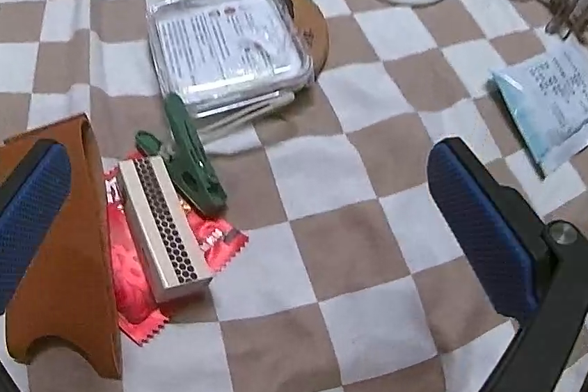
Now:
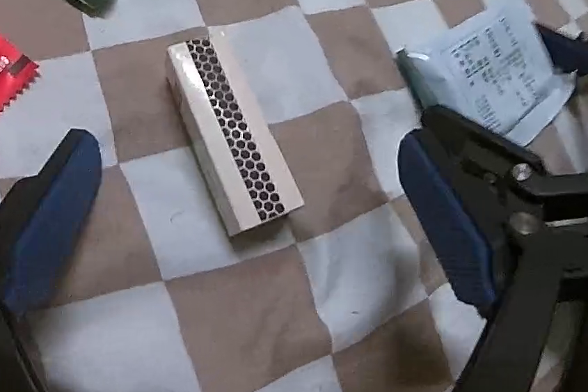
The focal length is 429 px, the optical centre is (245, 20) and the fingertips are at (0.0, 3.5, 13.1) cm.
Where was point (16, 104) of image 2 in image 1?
[230, 264]
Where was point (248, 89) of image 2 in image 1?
[410, 243]
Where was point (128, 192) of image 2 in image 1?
[322, 322]
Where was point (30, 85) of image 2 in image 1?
[241, 249]
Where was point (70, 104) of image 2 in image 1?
[274, 262]
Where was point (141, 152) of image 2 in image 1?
[334, 292]
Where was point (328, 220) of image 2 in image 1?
[462, 336]
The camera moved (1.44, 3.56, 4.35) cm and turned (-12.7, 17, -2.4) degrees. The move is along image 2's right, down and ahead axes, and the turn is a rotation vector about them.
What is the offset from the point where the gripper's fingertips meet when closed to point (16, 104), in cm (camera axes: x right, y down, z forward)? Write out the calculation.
In image 1: (230, 264)
Lens distortion: too large to triangulate
Depth by eye ≈ 11.6 cm
Right of the camera ≈ -7.0 cm
Down from the camera ≈ 2.6 cm
Offset = (right, down, depth) − fingertips = (-7.0, 2.6, 11.6) − (0.0, 3.5, 13.1) = (-7.0, -0.9, -1.5) cm
Between the fingers? no
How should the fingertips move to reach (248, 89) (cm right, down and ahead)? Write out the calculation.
In image 1: (410, 243)
Lens distortion: too large to triangulate
Depth by eye ≈ 12.5 cm
Right of the camera = (x − centre x) × depth / focal length = (248 − 245) × 12.5 / 429 = 0.1 cm
Down from the camera = (y − centre y) × depth / focal length = (89 − 20) × 12.5 / 429 = 2.0 cm
Offset = (right, down, depth) − fingertips = (0.1, 2.0, 12.5) − (0.0, 3.5, 13.1) = (0.1, -1.5, -0.6) cm
Between the fingers? maybe
